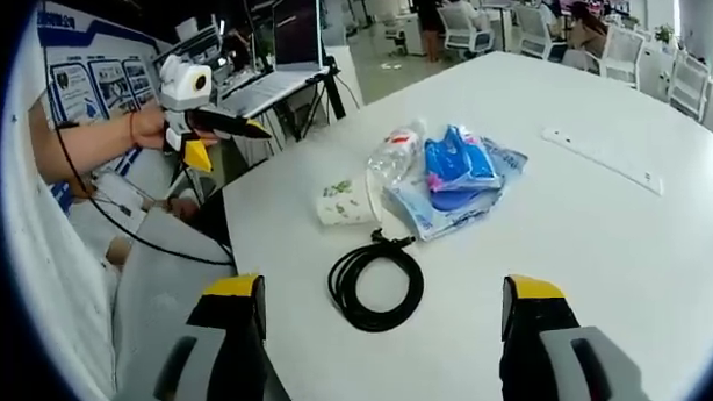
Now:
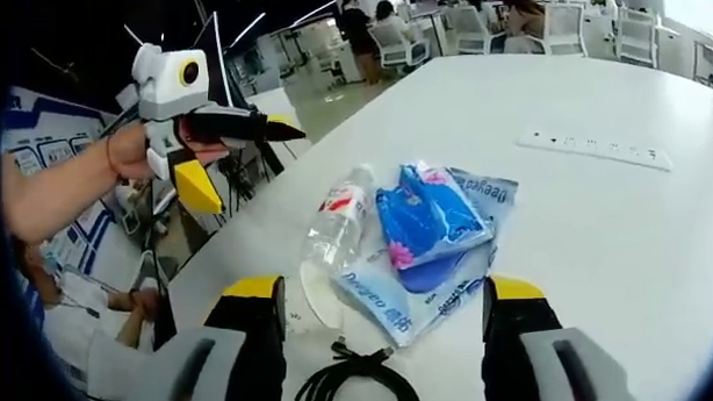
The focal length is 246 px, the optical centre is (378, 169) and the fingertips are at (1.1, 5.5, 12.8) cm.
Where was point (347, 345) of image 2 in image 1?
[383, 233]
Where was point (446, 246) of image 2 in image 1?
[467, 180]
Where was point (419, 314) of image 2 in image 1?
[438, 221]
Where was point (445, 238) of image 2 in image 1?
[467, 173]
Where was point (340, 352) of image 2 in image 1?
[376, 238]
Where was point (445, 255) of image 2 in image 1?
[465, 188]
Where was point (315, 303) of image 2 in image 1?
[372, 198]
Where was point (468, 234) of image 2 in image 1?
[484, 177]
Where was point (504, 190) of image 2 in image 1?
[517, 160]
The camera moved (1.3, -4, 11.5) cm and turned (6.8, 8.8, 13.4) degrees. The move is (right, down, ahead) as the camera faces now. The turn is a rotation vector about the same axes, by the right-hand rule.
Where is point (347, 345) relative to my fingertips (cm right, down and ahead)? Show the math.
Same point in image 1: (383, 233)
Lens distortion: too large to triangulate
Depth ~ 18.9 cm
Right of the camera ~ -2.9 cm
Down from the camera ~ 16.9 cm
From the fingertips = (right, down, depth) - fingertips = (-2.9, 16.9, 18.9) - (1.1, 5.5, 12.8) = (-4.0, 11.4, 6.1) cm
Would the fingertips close on that exact spot? no
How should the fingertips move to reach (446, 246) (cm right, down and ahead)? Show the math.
Same point in image 1: (467, 180)
Lens distortion: too large to triangulate
Depth ~ 21.3 cm
Right of the camera ~ 6.3 cm
Down from the camera ~ 7.2 cm
From the fingertips = (right, down, depth) - fingertips = (6.3, 7.2, 21.3) - (1.1, 5.5, 12.8) = (5.2, 1.7, 8.5) cm
Would the fingertips close on that exact spot? no
